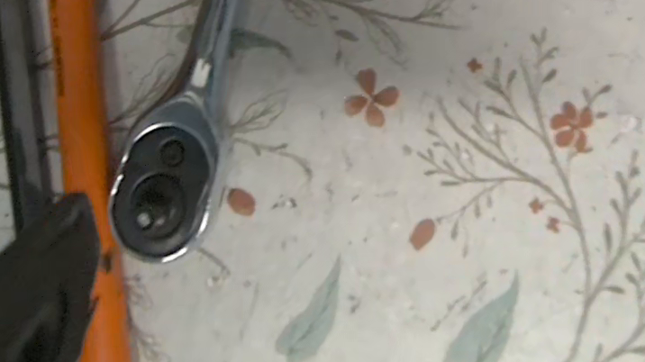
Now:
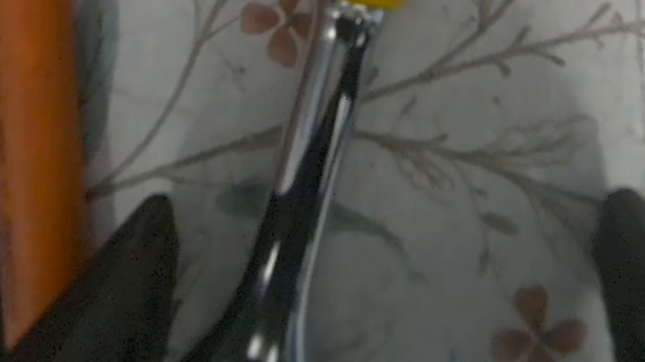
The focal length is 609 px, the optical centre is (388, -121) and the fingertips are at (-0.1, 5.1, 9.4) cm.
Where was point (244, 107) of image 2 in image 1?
out of view
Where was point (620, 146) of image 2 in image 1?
out of view
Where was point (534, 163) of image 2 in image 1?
out of view
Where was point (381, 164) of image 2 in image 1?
[276, 6]
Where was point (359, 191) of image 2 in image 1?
[264, 23]
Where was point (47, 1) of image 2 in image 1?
out of view
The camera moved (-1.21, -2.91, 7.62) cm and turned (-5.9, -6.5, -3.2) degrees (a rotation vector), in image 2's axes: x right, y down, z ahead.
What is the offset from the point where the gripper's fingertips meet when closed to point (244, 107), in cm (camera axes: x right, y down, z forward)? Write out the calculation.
Match in image 1: out of view, so can't triangulate
Depth ~ 9.9 cm
Right of the camera ~ -2.4 cm
Down from the camera ~ 3.5 cm
Offset = (right, down, depth) - fingertips = (-2.4, 3.5, 9.9) - (-0.1, 5.1, 9.4) = (-2.3, -1.6, 0.5) cm
Between the fingers? maybe
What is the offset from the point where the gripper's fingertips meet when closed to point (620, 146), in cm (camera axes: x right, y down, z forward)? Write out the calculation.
Match in image 1: out of view, so can't triangulate
Depth ~ 9.9 cm
Right of the camera ~ 3.8 cm
Down from the camera ~ 4.0 cm
Offset = (right, down, depth) - fingertips = (3.8, 4.0, 9.9) - (-0.1, 5.1, 9.4) = (3.9, -1.1, 0.5) cm
Between the fingers? maybe
